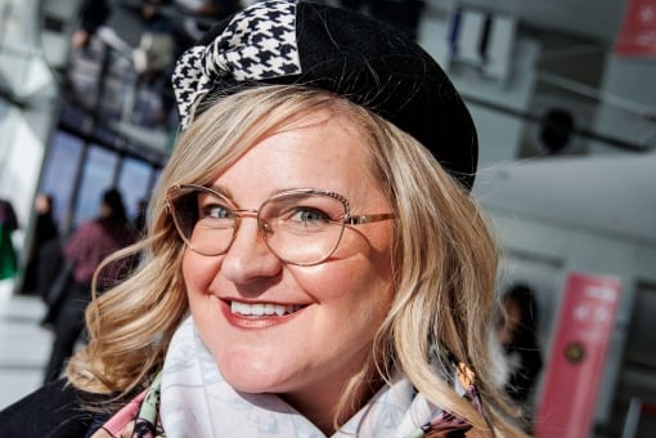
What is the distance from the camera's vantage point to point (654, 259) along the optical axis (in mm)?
16909

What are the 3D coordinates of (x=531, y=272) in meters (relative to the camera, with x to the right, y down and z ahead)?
(3.89, 1.02, 16.98)

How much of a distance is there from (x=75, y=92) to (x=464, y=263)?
313 cm

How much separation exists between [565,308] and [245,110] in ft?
17.7

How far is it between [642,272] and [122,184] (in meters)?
14.8

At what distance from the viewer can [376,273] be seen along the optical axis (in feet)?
4.25

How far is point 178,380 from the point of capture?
4.18 ft

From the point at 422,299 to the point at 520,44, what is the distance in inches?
142

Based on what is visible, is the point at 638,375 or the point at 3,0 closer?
the point at 3,0

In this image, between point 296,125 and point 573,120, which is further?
point 573,120

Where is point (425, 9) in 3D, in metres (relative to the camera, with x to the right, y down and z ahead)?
(0.41, -0.89, 3.80)

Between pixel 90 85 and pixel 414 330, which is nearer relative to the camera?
pixel 414 330

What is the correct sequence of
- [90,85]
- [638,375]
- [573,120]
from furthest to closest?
1. [638,375]
2. [573,120]
3. [90,85]

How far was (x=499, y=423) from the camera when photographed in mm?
1457

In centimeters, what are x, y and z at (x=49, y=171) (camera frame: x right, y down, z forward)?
(-139, -23, 436)

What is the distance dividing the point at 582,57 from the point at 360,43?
16.7 feet

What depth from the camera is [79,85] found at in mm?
4092

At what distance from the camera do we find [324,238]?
48.1 inches

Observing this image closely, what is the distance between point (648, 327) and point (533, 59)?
13.4 m

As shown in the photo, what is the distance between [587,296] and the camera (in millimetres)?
6198

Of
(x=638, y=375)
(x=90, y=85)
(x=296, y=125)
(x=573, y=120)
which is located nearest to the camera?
(x=296, y=125)

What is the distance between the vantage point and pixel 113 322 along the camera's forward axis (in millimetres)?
1450

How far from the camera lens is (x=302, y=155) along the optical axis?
1.24m
